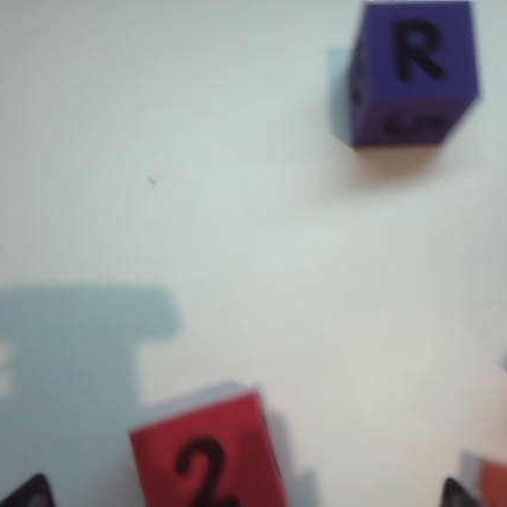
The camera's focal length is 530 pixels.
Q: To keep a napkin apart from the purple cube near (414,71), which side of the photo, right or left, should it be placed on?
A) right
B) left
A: B
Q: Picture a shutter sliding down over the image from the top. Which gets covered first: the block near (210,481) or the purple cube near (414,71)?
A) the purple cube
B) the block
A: A
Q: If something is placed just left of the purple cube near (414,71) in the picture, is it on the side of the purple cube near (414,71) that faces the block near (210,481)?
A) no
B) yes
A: B
